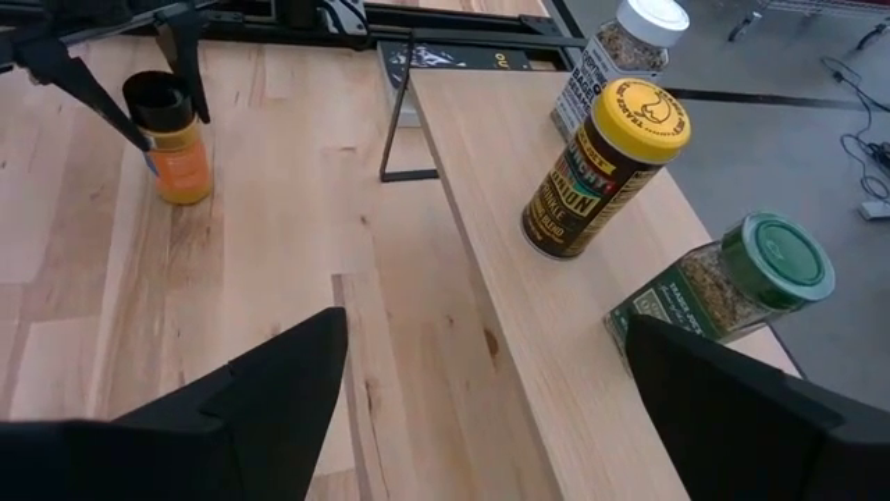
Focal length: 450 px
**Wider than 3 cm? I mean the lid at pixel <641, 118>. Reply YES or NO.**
YES

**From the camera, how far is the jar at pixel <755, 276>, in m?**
Roughly 0.188 m from the viewpoint.

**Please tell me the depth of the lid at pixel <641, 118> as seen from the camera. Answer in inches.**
That's 8.4 in.

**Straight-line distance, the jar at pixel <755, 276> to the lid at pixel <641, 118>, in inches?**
That's roughly 3.4 in.

